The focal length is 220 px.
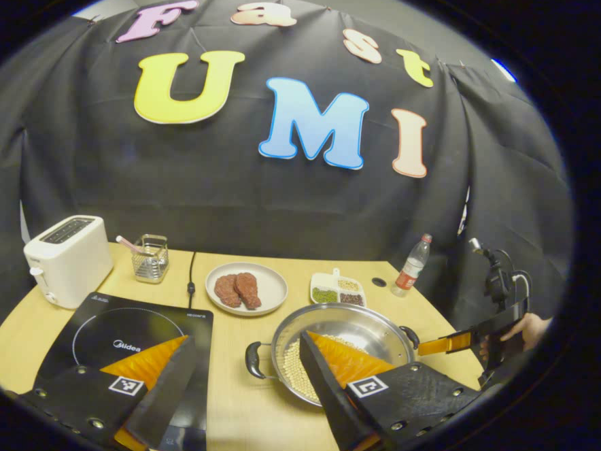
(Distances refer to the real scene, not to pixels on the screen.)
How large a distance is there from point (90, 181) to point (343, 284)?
90.4 cm

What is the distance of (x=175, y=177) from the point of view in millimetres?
562

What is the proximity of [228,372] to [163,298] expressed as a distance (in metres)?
0.258

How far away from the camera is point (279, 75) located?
0.521 m

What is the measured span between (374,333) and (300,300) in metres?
0.217

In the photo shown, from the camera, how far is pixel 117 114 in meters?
0.408

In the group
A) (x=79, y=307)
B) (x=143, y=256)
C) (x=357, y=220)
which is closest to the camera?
(x=79, y=307)

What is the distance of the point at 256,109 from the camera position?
554mm

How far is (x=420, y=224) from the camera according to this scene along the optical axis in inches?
34.53

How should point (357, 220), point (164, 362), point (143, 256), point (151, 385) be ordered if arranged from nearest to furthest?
point (151, 385) → point (164, 362) → point (143, 256) → point (357, 220)

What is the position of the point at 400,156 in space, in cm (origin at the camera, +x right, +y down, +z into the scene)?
(39.4, -29.0, 73.3)

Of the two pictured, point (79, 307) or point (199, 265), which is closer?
point (79, 307)

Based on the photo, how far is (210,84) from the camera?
0.474m

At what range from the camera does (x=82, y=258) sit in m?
0.284

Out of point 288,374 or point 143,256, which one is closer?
point 288,374

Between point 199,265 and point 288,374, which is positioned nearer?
point 288,374

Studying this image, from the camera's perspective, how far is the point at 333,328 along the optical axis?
0.415 m

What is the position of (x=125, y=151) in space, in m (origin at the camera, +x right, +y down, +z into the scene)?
(-0.516, -0.273, 0.469)

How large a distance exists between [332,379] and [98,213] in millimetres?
817

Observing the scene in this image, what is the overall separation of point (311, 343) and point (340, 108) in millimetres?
722

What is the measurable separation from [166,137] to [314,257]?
0.687 meters

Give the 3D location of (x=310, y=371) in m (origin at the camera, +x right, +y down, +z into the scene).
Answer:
(0.013, 0.105, 0.112)

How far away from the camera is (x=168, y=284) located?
18.02 inches
